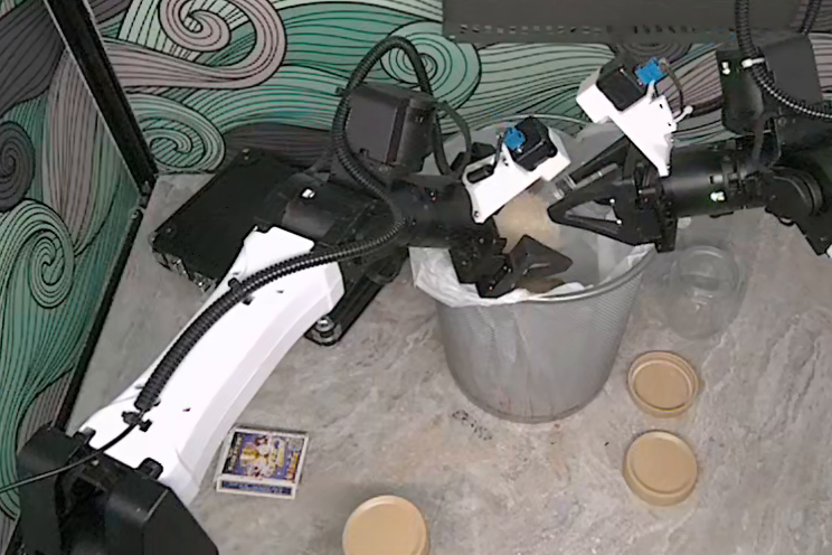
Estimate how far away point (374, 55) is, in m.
0.62
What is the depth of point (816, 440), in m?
0.96
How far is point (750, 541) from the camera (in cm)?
88.4
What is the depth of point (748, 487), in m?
0.93
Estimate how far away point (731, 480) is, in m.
0.93
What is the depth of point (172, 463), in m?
0.45
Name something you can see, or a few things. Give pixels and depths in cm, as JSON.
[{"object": "small colourful card box", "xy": [257, 460], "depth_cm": 91.9}, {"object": "silver mesh waste bin", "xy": [536, 359], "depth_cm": 85.9}]
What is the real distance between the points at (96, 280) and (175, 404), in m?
0.77
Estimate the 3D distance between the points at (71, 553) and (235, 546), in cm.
43.5
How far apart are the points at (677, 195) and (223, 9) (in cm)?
71.9
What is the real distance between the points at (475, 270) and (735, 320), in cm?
51.7
